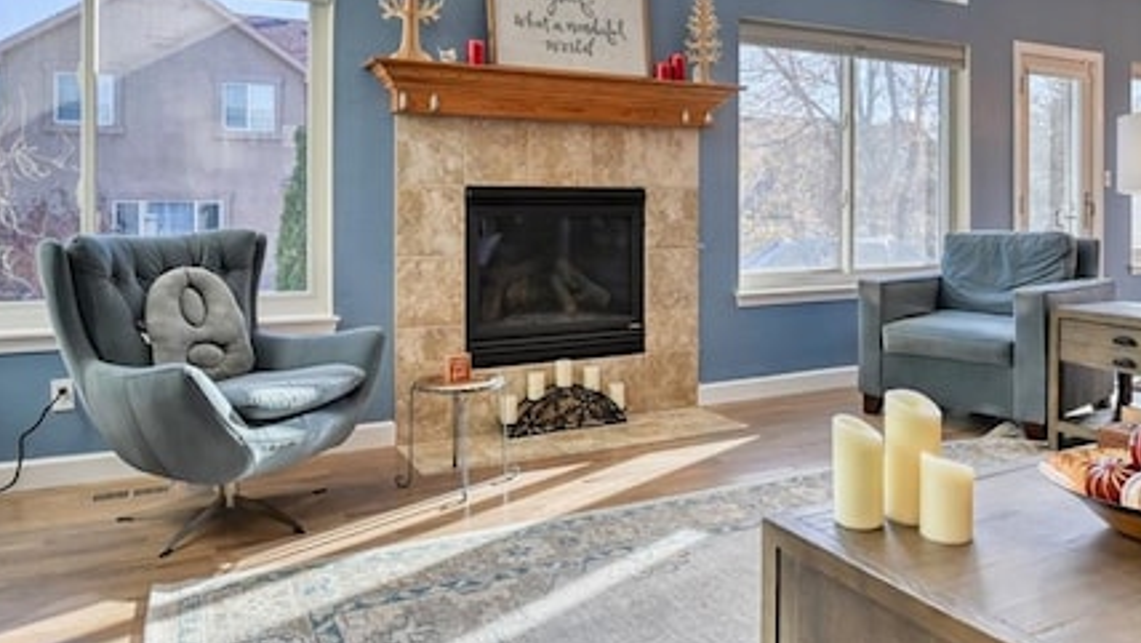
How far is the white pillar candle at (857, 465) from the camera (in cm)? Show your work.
Edge pixels: (856, 416), (858, 531)
Physical span ~ 20.3 cm
Span in pixels = sqrt((858 - 856)**2 + (531 - 416)**2) = 115 px
Focal length ~ 860 px
Depth = focal length * physical span / span in pixels = 860 * 20.3 / 115 = 151.8 cm
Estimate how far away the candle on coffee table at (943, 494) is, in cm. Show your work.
Edge pixels: (947, 457), (945, 545)
Physical span ~ 14.9 cm
Span in pixels = sqrt((947 - 945)**2 + (545 - 457)**2) = 88 px
Depth = focal length * physical span / span in pixels = 860 * 14.9 / 88 = 145.6 cm
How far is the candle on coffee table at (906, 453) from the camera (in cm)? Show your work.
Edge pixels: (912, 390), (912, 527)
Physical span ~ 24.4 cm
Span in pixels = 527 - 390 = 137 px
Depth = focal length * physical span / span in pixels = 860 * 24.4 / 137 = 153.2 cm
